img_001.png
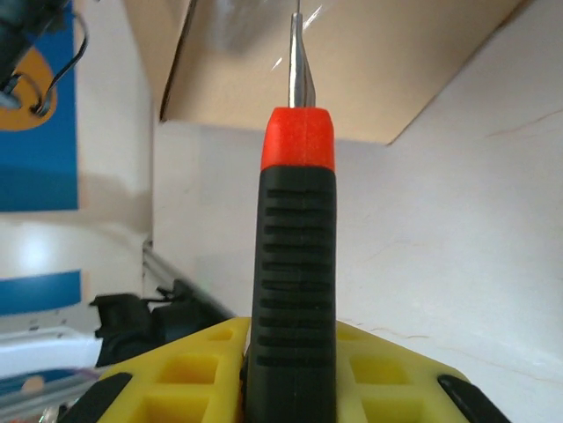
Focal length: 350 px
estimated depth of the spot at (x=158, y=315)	468 mm.
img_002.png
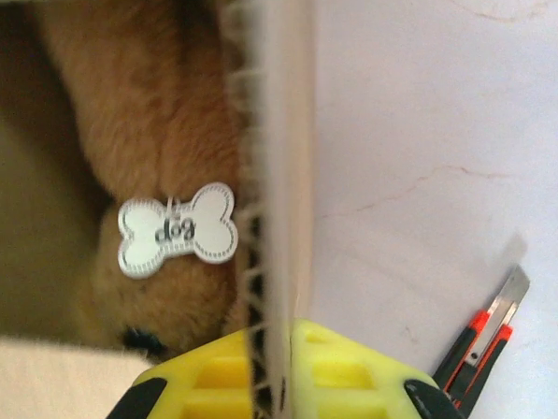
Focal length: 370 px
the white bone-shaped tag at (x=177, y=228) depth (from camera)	164 mm.
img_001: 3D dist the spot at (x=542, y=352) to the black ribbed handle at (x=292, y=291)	186 mm.
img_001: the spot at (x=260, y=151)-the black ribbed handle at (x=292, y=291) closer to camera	The black ribbed handle at (x=292, y=291).
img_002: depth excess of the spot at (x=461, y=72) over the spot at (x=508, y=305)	51 mm.
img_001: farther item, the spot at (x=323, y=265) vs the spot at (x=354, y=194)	The spot at (x=354, y=194).
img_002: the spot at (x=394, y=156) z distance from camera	366 mm.
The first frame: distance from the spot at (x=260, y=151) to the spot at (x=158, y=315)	268 mm.
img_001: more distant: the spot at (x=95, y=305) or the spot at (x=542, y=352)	The spot at (x=95, y=305).
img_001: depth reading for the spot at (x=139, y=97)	719 mm.
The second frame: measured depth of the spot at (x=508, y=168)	347 mm.
